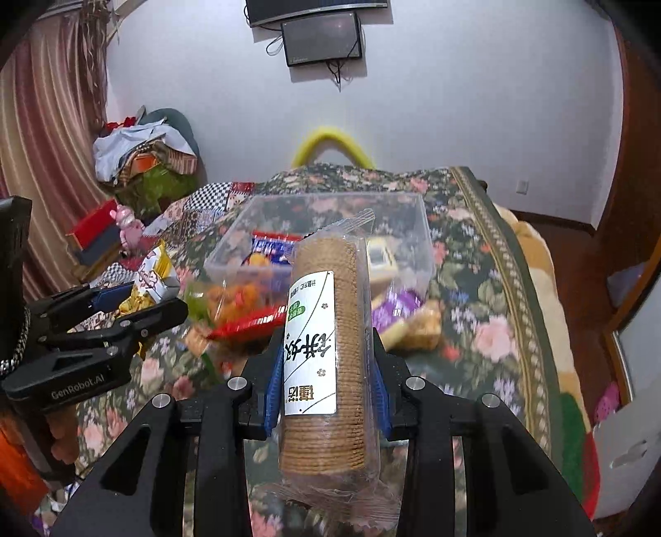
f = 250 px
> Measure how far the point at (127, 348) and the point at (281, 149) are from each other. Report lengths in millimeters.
around 1545 millimeters
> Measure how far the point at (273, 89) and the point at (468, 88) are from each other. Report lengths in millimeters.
around 1079 millimeters
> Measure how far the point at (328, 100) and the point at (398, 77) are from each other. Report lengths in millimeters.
around 408 millimeters
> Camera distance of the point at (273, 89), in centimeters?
around 114.9 centimeters
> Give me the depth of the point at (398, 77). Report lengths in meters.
around 0.993 meters
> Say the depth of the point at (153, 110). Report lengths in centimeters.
around 125.6 centimeters
